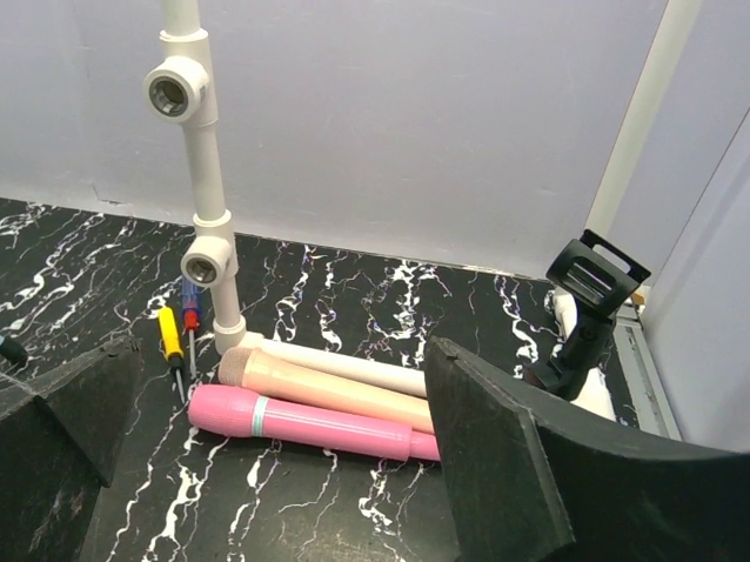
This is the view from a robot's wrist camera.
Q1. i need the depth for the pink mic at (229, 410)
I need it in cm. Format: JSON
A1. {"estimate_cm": 45.6}

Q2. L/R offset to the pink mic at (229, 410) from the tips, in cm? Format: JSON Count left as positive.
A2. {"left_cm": 5.8}

